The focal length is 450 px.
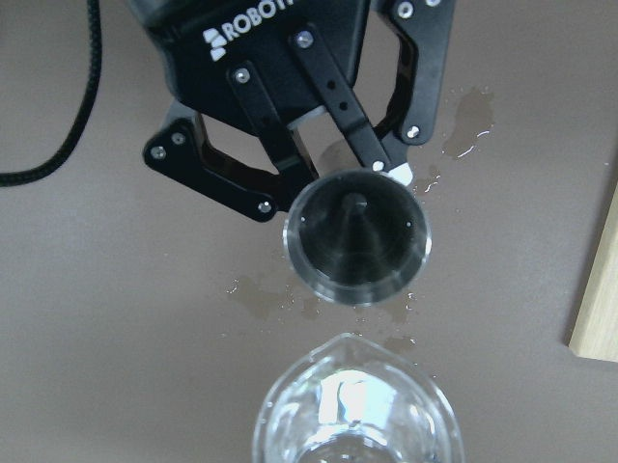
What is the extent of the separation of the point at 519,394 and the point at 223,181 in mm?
400

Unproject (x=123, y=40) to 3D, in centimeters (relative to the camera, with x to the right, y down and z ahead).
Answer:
(-15.9, -16.2, 38.0)

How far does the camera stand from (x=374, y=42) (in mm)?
368

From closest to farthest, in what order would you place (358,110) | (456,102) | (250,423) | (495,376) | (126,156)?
(358,110) < (456,102) < (126,156) < (495,376) < (250,423)

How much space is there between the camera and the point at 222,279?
0.43 m

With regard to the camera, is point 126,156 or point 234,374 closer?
point 126,156

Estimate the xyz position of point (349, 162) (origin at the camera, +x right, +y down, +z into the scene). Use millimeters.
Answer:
(16, -28, 186)

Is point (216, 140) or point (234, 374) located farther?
point (234, 374)

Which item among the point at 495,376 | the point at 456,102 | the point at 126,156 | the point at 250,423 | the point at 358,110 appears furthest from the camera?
the point at 250,423

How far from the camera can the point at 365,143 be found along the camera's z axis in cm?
17.3

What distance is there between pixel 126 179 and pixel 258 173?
0.26 metres

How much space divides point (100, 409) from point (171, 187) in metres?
0.26

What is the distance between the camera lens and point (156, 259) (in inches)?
16.92

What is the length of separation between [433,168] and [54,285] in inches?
15.05

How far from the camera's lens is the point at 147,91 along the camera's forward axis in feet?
1.28

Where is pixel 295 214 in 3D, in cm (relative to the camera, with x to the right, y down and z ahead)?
(-0.5, -0.5, 14.9)

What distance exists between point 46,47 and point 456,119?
0.36 m

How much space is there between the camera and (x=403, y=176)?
0.18 meters

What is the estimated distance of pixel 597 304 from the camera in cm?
39.5

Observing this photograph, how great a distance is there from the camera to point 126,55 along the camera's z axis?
0.38 meters

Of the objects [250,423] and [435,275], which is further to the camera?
[250,423]

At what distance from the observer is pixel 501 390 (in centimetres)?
44.2

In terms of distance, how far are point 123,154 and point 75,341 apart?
8.04 inches
